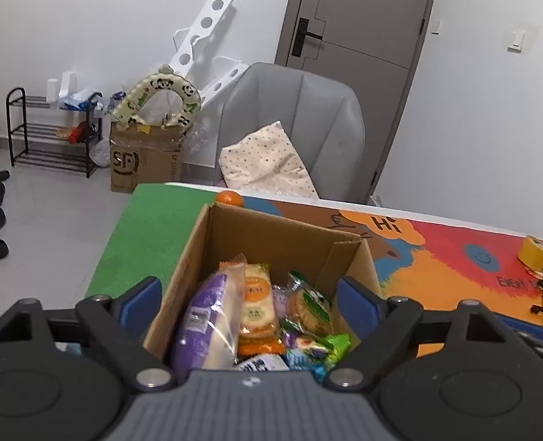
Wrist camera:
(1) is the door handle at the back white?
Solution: No, it's black.
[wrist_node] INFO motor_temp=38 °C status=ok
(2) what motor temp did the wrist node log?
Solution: The wrist node logged a motor temp of 38 °C.
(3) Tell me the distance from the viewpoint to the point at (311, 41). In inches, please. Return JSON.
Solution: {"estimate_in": 66.3}
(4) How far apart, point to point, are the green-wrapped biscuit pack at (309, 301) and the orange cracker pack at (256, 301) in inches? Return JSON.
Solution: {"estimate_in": 2.2}
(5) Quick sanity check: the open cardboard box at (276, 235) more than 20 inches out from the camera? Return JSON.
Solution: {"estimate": false}
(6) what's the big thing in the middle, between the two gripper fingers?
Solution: An open cardboard box of packaged snacks.
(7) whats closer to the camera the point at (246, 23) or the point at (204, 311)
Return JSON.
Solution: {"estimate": "point at (204, 311)"}
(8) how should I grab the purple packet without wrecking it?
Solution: Grip it gently, lift straight up.
